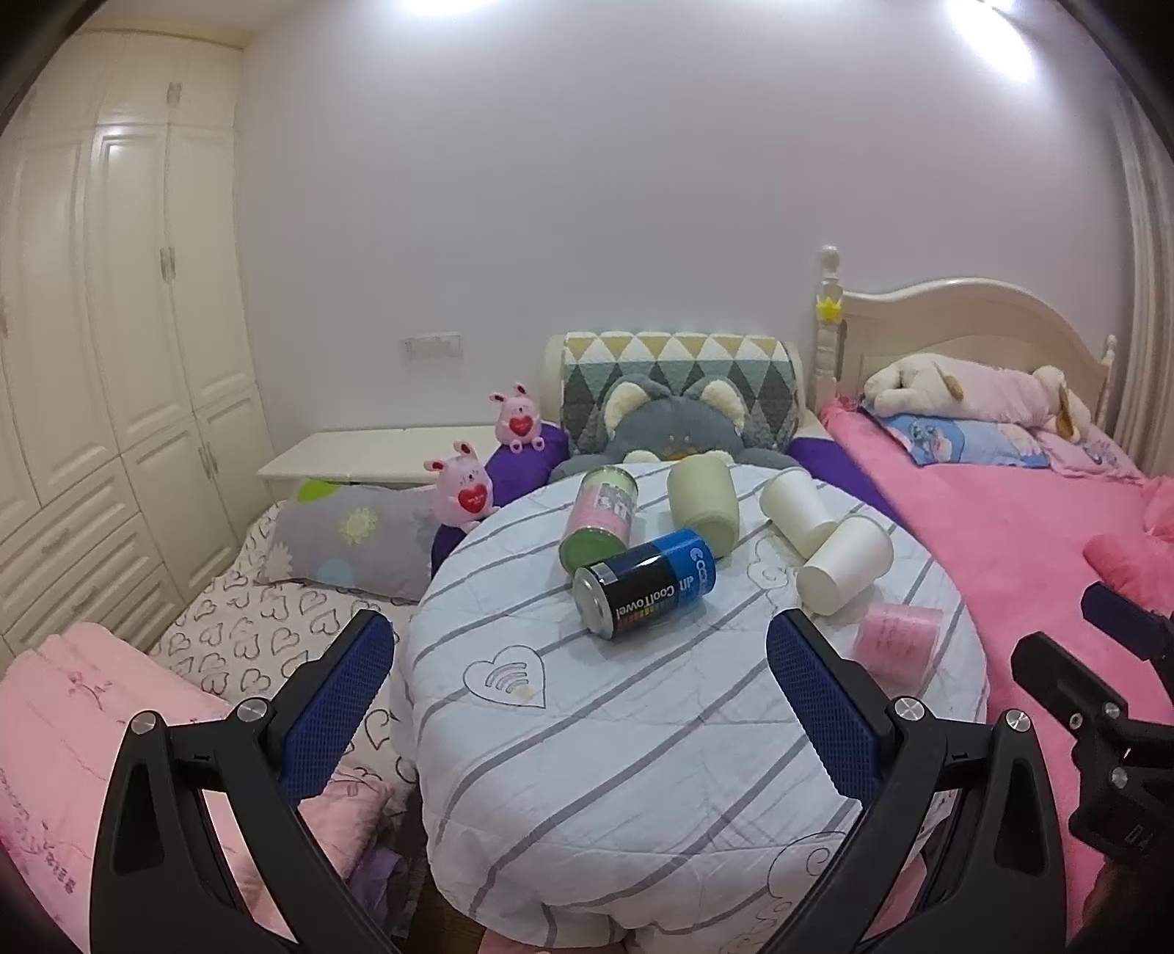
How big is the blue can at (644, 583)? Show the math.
Real size ≈ 12.0 cm
Edges: (579, 610), (712, 555)
Apparent size = √((712 − 579)² + (610 − 555)²) = 144 px
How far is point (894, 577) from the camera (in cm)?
37.6
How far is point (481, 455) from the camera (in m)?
1.327
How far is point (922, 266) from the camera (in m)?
1.005
